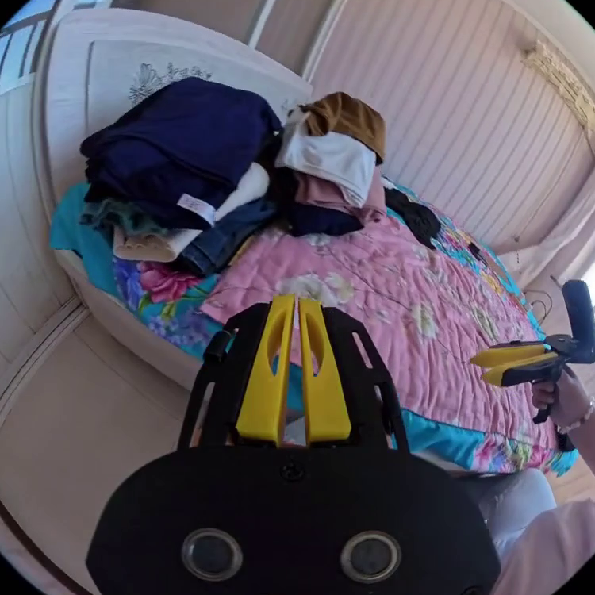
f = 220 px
- Can you tell me which is farther away, pixel <170, 440> or pixel <245, 124>?
- Pixel <170, 440>
- Estimate the camera's range to pixel <473, 174>. (Unit: meters) No need to be exact.
- 1.22 m
- Give me the depth of pixel <193, 200>. (Unit: meters) No need to be exact.
- 0.26 m
- Guess how far pixel <399, 159> is from the lens. (Unit: meters) No need to be exact.
- 1.37 m
- what depth is pixel <333, 426> at
(Unit: meters) No need to be exact.
- 0.06 m
- please estimate depth for pixel <265, 405>
(Unit: meters) No need to be exact.
- 0.07 m
- how far apart pixel <265, 405> and pixel <245, 124>
(Unit: meters) No need to be exact.
- 0.43 m
